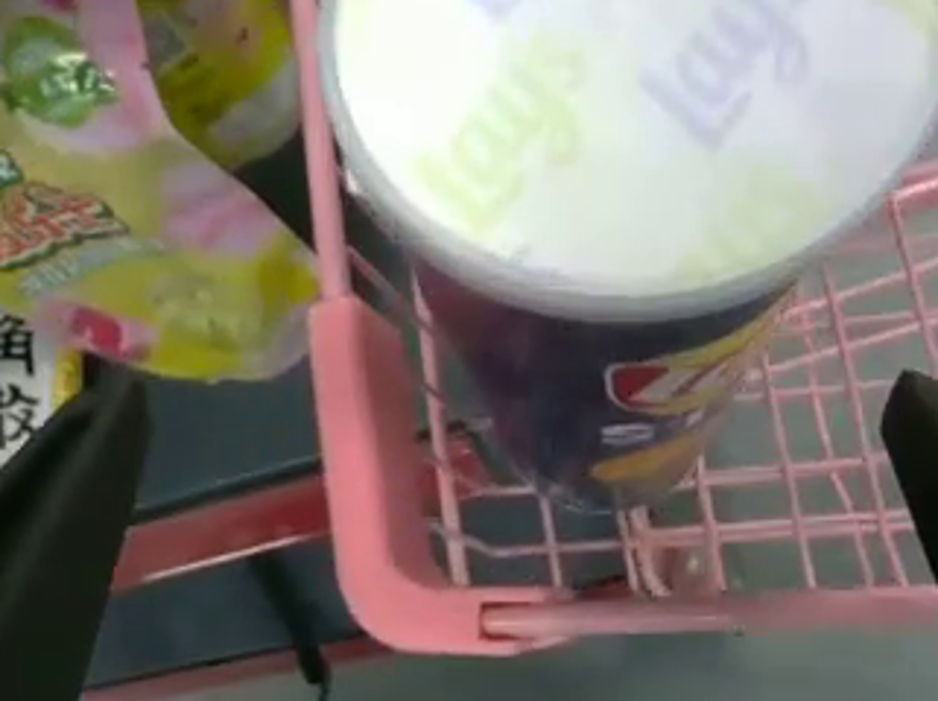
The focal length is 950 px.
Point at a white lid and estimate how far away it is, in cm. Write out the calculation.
Position in the image: (632, 86)
Edges: (334, 115), (933, 115)
Apparent size = 933 - 334 = 599 px
Actual size ≈ 6.0 cm
Distance from the camera = focal length * actual size / apparent size = 950 * 6.0 / 599 = 9.5 cm
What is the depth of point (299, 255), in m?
0.396
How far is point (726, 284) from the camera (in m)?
0.092
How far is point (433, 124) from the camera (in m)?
0.097
